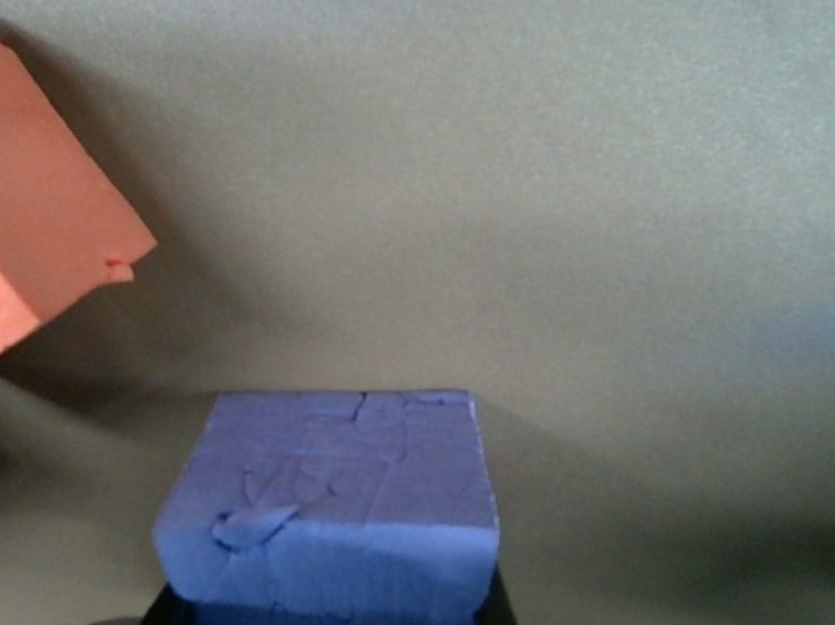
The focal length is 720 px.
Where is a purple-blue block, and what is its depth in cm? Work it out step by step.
Location: (345, 506)
Endpoints: (164, 507), (494, 507)
Size in the image = 494 − 164 = 330 px
Real size ≈ 6.1 cm
Depth = focal length × real size / size in the image = 720 × 6.1 / 330 = 13.3 cm
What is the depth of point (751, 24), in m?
0.148
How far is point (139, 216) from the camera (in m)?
0.165
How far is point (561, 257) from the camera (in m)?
0.165
